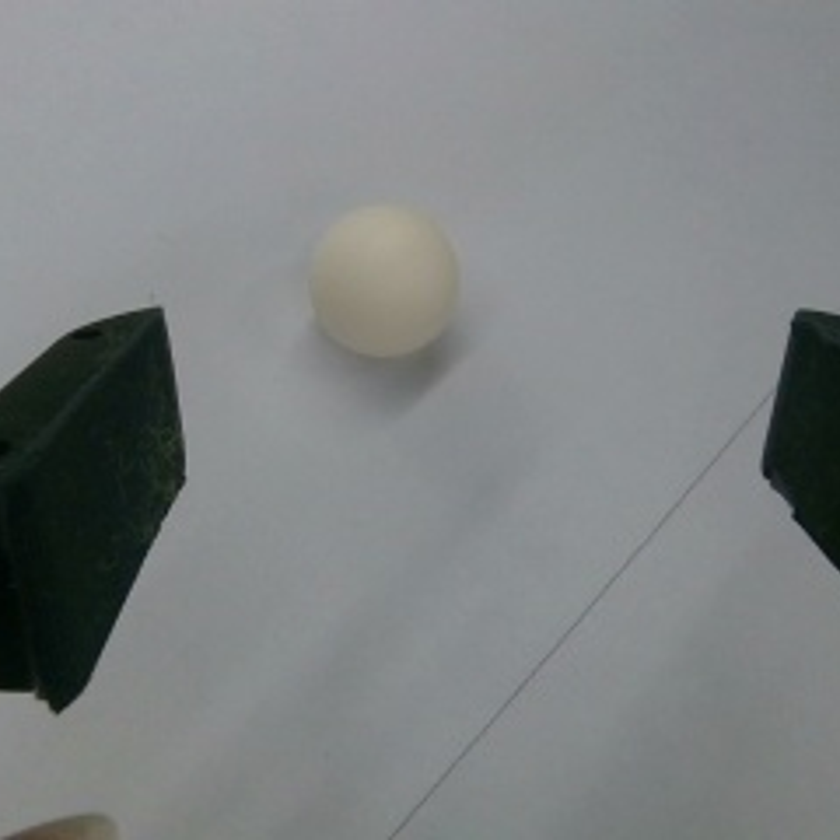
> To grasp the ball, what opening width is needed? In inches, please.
1.5 inches
